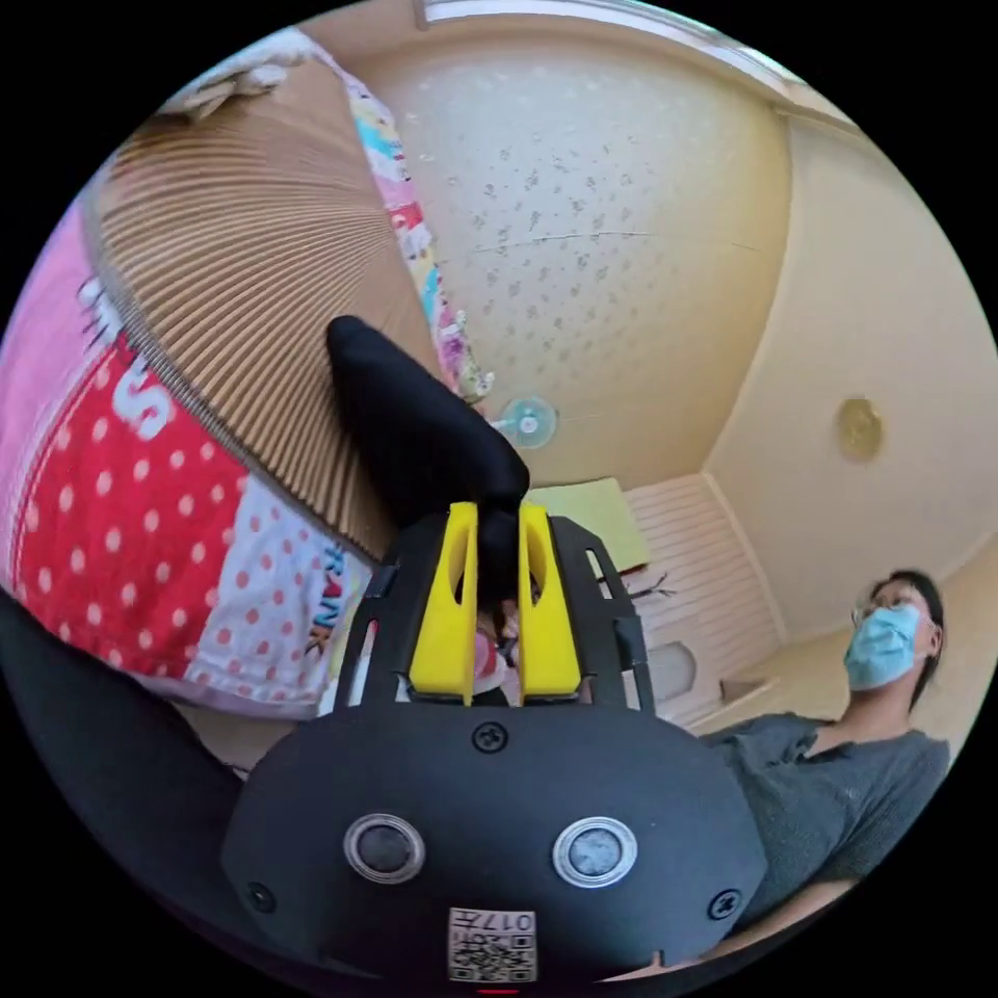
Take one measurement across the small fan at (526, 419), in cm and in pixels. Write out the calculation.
Real size ≈ 39.5 cm
Endpoints: (508, 403), (549, 440)
Size in the image = sqrt((549 - 508)^2 + (440 - 403)^2) = 55 px
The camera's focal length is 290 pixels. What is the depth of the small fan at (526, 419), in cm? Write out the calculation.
Depth = focal length * real size / size in the image = 290 * 39.5 / 55 = 208.3 cm
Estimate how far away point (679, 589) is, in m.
2.73
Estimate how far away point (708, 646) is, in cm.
241.4
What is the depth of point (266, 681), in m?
0.15
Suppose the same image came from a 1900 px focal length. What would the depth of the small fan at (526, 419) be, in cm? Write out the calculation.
Depth = focal length * real size / size in the image = 1900 * 39.5 / 55 = 1364.5 cm
